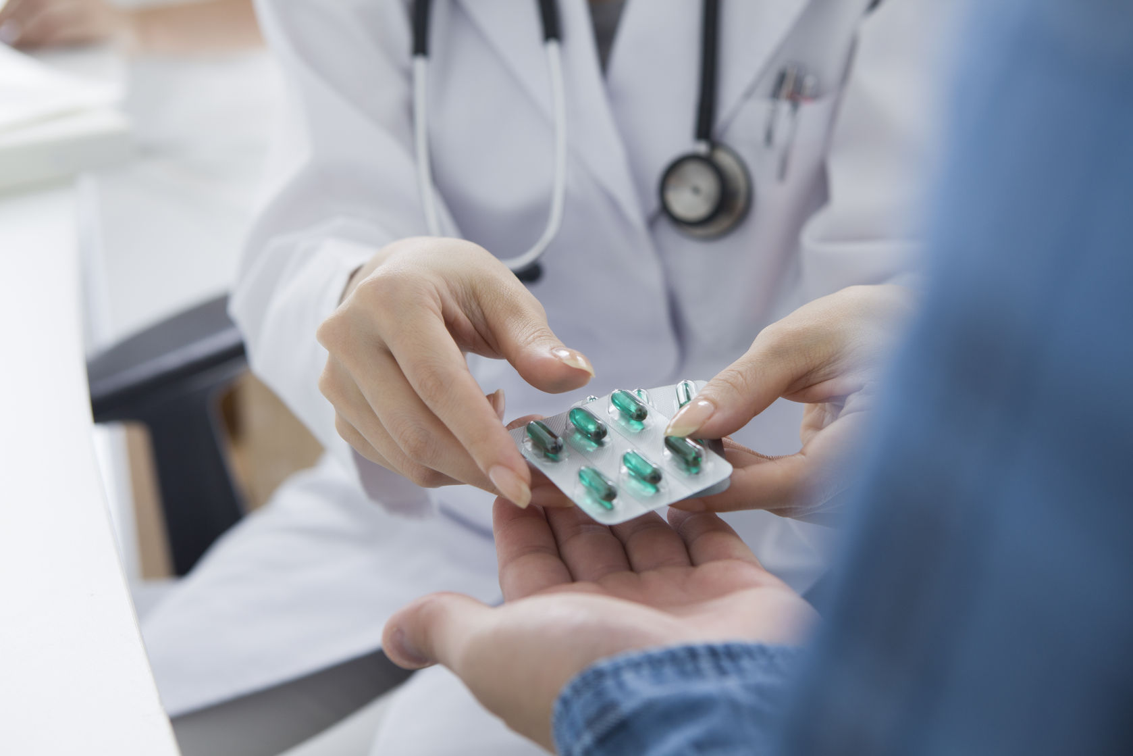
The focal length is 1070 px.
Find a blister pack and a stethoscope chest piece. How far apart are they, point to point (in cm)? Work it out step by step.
Blister pack: at (624, 453), depth ~ 38.1 cm
Stethoscope chest piece: at (707, 192), depth ~ 53.9 cm
Difference in the image plane ~ 13.1 cm
Depth difference = 53.9 - 38.1 = 15.8 cm
Distance = sqrt(difference in the image plane**2 + depth difference**2) = sqrt(13.1**2 + 15.8**2) = 20.5 cm
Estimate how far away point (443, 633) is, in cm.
35.2
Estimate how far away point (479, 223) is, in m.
0.60
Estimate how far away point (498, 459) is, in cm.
37.2
